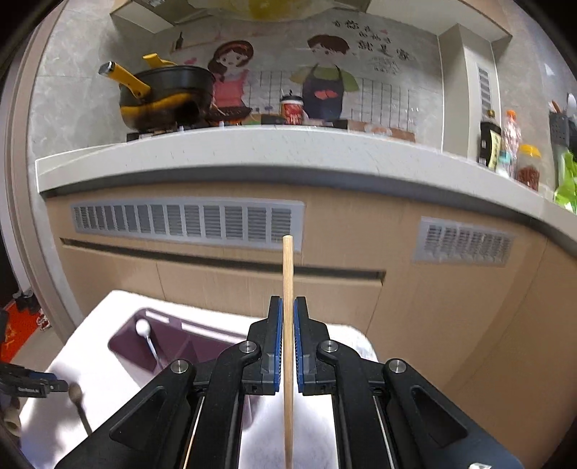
Compute the norm of the vector from pixel (469, 158) to pixel (337, 112). I need it in inches.
around 21.1 inches
Pixel (434, 348) is how far from the camera? I need it in inches.
around 17.0 inches
How far would I have to move to get from pixel (310, 410) to pixel (434, 348) in a straight line? I need it in inches.
around 15.6 inches
i need the depth for pixel (469, 158)
I need it in inches.
around 21.9 inches
Work out how far pixel (339, 160) is from the camera's viewpoint. I need it in inches.
around 10.6 inches
